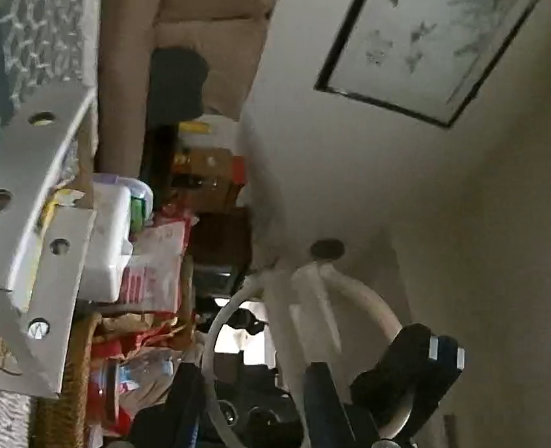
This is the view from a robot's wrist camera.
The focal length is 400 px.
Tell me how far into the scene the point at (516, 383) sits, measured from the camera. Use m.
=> 2.218 m
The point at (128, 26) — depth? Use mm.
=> 968 mm
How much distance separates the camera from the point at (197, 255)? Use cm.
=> 276.5 cm
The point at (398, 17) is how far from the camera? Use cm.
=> 182.2 cm
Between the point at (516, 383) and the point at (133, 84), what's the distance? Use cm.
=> 279.0 cm
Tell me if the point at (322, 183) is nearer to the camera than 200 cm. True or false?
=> false
